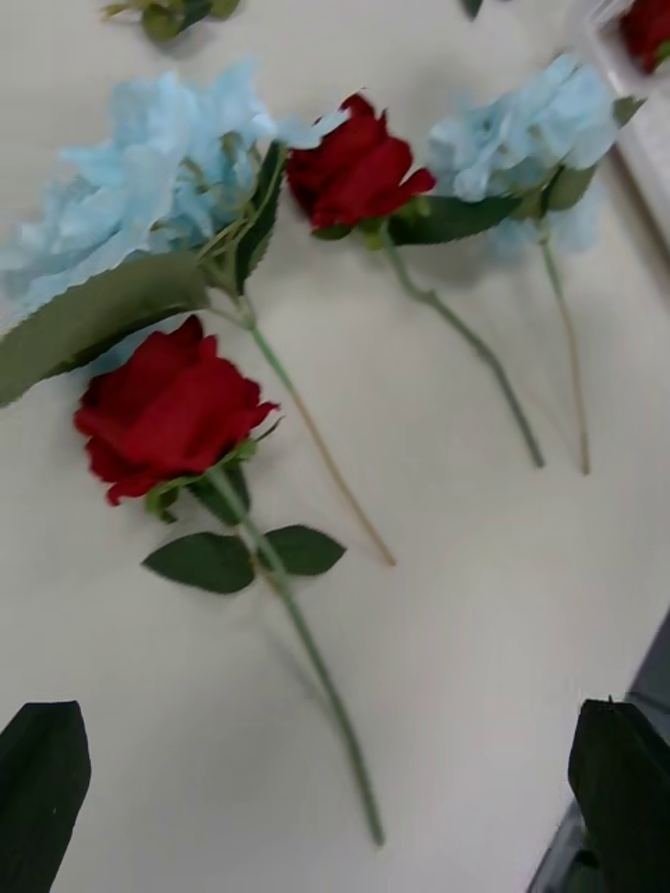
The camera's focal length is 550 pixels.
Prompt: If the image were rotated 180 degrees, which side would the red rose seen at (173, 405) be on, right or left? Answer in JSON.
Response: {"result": "right"}

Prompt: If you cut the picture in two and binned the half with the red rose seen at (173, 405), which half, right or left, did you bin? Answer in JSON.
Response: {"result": "left"}

